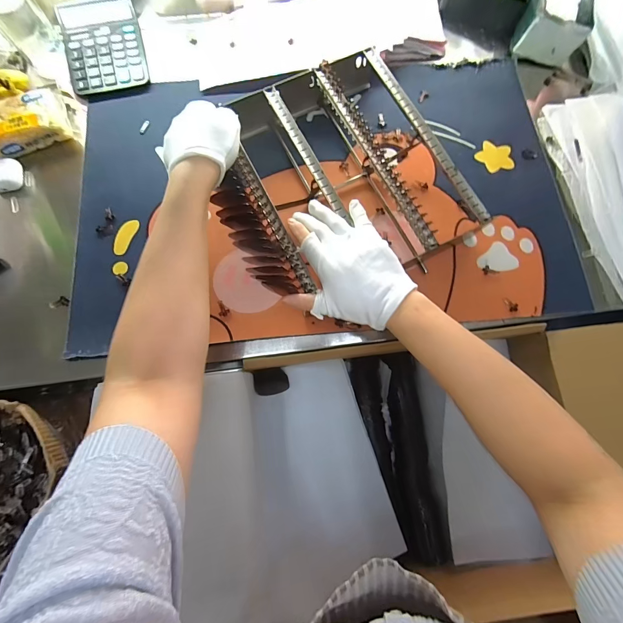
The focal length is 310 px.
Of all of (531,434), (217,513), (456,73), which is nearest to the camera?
(531,434)

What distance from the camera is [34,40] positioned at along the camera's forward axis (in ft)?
1.514

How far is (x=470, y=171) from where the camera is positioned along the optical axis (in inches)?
18.57

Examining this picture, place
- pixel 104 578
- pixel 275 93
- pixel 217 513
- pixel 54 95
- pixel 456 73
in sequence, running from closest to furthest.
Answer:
pixel 104 578 < pixel 217 513 < pixel 275 93 < pixel 54 95 < pixel 456 73

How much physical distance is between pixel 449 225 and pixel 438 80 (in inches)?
10.22

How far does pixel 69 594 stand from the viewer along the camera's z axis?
0.140m

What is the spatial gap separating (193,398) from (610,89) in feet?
2.513

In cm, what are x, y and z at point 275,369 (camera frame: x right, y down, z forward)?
(-5.5, 8.9, 47.6)

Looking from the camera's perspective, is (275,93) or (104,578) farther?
(275,93)

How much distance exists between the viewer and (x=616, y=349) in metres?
0.506

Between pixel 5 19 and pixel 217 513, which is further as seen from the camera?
pixel 5 19

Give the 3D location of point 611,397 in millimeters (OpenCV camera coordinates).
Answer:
(512, 147, 528)

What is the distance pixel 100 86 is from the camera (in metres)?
0.488

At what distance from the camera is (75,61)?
1.613ft

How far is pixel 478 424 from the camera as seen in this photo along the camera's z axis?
0.284m

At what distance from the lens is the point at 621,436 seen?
523 millimetres

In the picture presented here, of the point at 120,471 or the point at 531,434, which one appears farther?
the point at 531,434

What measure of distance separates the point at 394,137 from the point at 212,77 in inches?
12.17

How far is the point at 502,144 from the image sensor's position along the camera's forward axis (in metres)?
0.481

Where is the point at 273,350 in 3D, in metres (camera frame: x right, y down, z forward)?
(-0.050, 0.051, 0.404)

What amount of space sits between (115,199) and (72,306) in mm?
166

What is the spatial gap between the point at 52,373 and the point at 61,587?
0.519 metres

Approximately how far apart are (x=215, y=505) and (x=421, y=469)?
312mm
